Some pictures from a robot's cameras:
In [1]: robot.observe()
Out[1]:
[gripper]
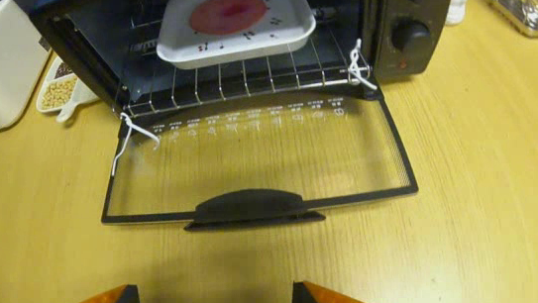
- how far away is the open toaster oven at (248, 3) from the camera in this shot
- 30.5 centimetres.
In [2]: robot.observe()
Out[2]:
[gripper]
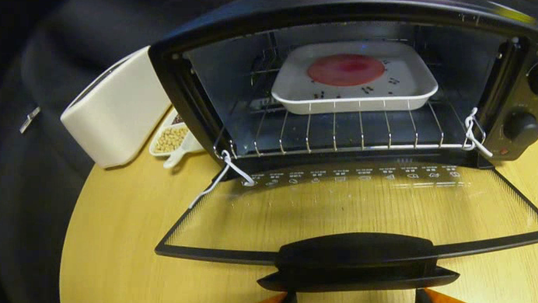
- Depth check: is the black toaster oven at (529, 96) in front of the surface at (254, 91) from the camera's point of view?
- Yes.
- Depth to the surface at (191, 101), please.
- 21.4 centimetres.
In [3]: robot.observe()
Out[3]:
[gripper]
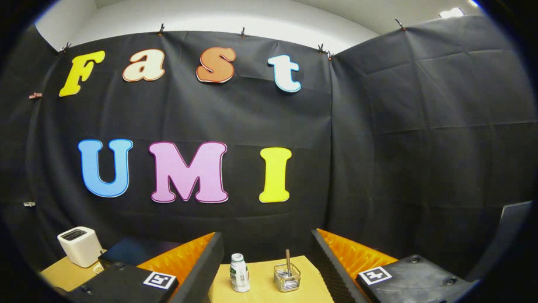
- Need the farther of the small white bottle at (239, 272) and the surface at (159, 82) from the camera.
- The surface at (159, 82).
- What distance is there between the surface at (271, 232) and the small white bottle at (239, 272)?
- 45.0 centimetres.
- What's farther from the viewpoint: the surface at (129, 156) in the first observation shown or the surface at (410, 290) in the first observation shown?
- The surface at (129, 156) in the first observation shown.
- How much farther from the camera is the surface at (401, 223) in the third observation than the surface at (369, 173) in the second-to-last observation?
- 43.0 centimetres.
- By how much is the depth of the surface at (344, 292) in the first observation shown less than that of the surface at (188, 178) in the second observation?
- 7.3 centimetres.
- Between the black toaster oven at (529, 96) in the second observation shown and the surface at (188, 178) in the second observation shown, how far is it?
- 36.9 centimetres.
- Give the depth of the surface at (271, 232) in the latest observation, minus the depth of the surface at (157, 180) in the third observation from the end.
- 60.1 centimetres.
